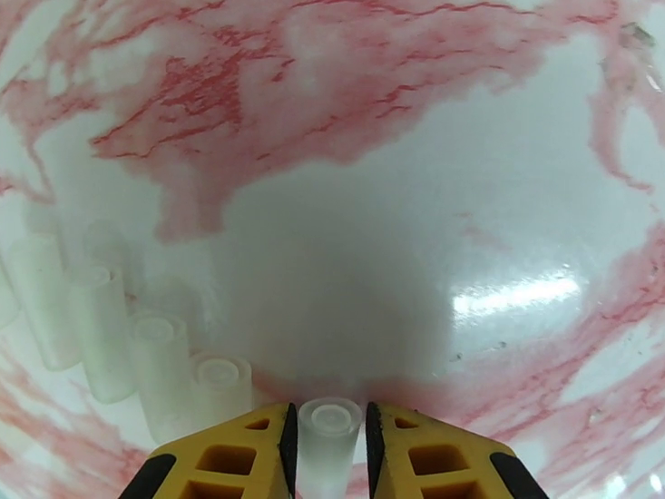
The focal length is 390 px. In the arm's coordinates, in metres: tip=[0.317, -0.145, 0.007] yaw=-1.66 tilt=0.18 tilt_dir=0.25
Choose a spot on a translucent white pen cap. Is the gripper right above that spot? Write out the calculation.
Translucent white pen cap: at (329, 445)
Spot straight below the gripper: (341, 417)
Gap right in the picture ~ -0.003 m
Gap up in the picture ~ -0.004 m
Picture right, in the arm's axes = (cos(yaw), sin(yaw)) = (cos(-1.66), sin(-1.66)) = (-0.089, -0.996)
Picture up, in the arm's axes = (-sin(yaw), cos(yaw)) = (0.996, -0.089)
Move = gap right * picture right + gap up * picture up = -0.003 * (-0.089, -0.996) + (-0.004) * (0.996, -0.089) = (-0.004, 0.003) m
Goal = tip + move = (0.317, -0.145) + (-0.004, 0.003) = (0.313, -0.142) m
Distance to move = sqrt((-0.004)**2 + 0.003**2) = 0.005 m
Lined up (within 0.02 m)? 0.005 < 0.02, so yes
